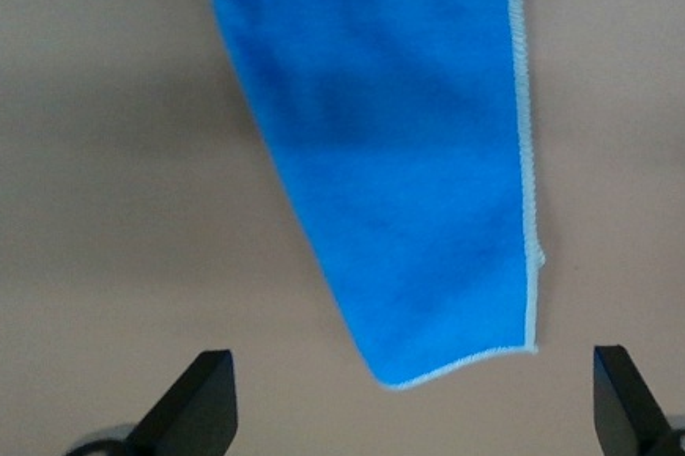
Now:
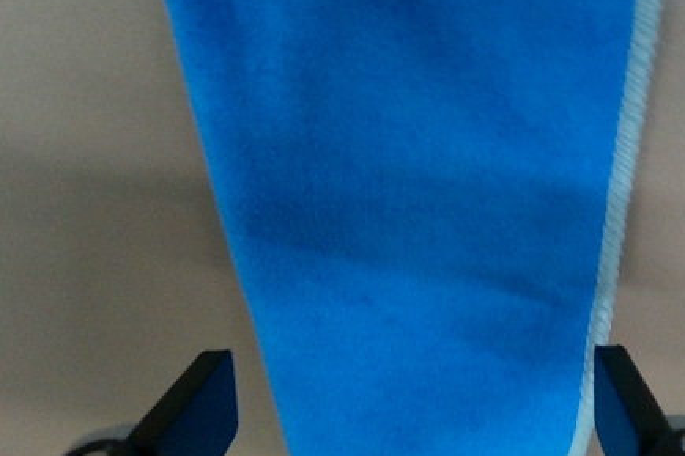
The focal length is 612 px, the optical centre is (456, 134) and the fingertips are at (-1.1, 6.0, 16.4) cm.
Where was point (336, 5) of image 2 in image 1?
[338, 50]
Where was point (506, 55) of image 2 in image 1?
[442, 60]
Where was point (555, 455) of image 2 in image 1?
[517, 297]
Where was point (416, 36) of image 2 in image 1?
[387, 59]
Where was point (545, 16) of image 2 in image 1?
[460, 35]
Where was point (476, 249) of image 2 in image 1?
[445, 179]
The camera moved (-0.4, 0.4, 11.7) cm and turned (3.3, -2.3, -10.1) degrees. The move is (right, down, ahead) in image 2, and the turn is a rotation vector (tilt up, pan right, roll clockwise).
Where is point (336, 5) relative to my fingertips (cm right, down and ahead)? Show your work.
Match in image 1: (338, 50)
Lens distortion: small
Corrected for the turn = (338, 50) rotated by (-3.3, 2.3, 10.1) degrees = (377, 69)
Parallax in y = 69 - 5 = 64 px
Pixels from centre = 69 - 134 = -65 px
Depth = (focal length * move down - pixels from centre * move ahead) / parallax = (612 * 0.4 - (-65) * 11.7) / 64 = (244.8 - (-760.5)) / 64 = 1005.3 / 64 = 15.7 cm
Right of the camera = (x - centre x) * depth / focal length = (336 - 456) * 15.7 / 612 = -3.1 cm
Down from the camera = (y - centre y) * depth / focal length = (5 - 134) * 15.7 / 612 = -3.3 cm
From the fingertips = (right, down, depth) - fingertips = (-3.1, -3.3, 15.7) - (-1.1, 6.0, 16.4) = (-2.0, -9.3, -0.7) cm
Would closing now pinch that exact spot? no
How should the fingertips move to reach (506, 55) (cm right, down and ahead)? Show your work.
Match in image 1: (442, 60)
Lens distortion: small
Corrected for the turn = (442, 60) rotated by (-3.3, 2.3, 10.1) degrees = (476, 96)
Parallax in y = 96 - 55 = 41 px
Pixels from centre = 96 - 134 = -38 px
Depth = (focal length * move down - pixels from centre * move ahead) / parallax = (612 * 0.4 - (-38) * 11.7) / 41 = (244.8 - (-444.6)) / 41 = 689.4 / 41 = 16.8 cm
Right of the camera = (x - centre x) * depth / focal length = (506 - 456) * 16.8 / 612 = 1.4 cm
Down from the camera = (y - centre y) * depth / focal length = (55 - 134) * 16.8 / 612 = -2.2 cm
From the fingertips = (right, down, depth) - fingertips = (1.4, -2.2, 16.8) - (-1.1, 6.0, 16.4) = (2.5, -8.2, 0.4) cm
Would closing now pinch that exact spot? no
